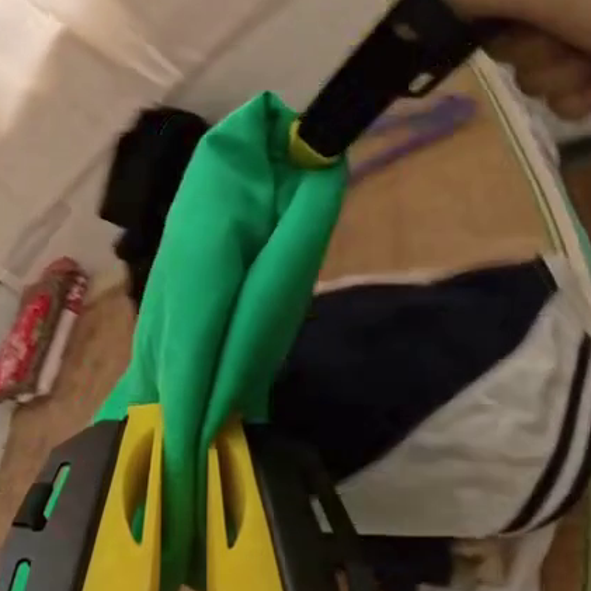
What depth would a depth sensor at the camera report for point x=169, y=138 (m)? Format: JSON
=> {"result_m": 0.934}
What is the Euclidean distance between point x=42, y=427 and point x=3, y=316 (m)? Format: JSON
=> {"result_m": 0.755}
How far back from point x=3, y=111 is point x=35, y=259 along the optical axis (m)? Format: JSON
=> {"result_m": 0.493}
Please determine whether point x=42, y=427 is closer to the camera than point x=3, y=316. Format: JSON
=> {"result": true}
